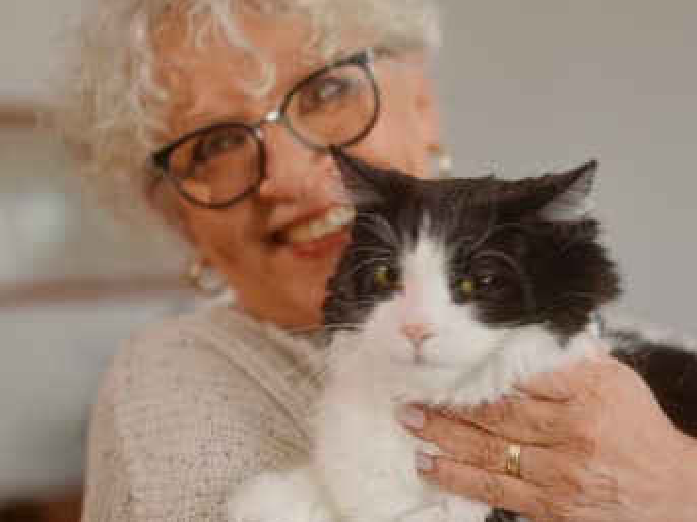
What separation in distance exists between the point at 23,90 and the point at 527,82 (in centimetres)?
185

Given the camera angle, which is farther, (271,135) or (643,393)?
(271,135)

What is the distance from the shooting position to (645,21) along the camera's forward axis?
407cm

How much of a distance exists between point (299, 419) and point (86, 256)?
3138 mm

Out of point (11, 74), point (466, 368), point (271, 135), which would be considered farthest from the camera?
point (11, 74)

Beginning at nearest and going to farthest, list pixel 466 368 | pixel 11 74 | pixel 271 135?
pixel 466 368 < pixel 271 135 < pixel 11 74

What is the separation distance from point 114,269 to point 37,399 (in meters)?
0.55

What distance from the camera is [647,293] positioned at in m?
4.12

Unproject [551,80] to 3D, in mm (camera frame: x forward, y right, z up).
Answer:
(4362, 786, 701)

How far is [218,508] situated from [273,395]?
0.73ft

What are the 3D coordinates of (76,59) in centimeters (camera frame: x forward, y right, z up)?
(157, -36, 27)

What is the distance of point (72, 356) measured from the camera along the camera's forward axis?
4226mm

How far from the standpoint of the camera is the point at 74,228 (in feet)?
13.9

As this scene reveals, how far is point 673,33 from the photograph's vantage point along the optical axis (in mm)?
3981

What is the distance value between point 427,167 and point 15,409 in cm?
294

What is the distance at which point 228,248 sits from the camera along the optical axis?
1501 millimetres

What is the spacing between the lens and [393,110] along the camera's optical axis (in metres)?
1.43

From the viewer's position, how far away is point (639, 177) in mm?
4090

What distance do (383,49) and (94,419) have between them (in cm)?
58

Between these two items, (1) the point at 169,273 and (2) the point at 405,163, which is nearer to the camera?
(2) the point at 405,163

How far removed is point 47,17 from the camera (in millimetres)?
4142

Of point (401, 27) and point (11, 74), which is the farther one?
point (11, 74)

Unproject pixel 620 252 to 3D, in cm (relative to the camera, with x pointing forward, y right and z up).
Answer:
(414, 101, 3)
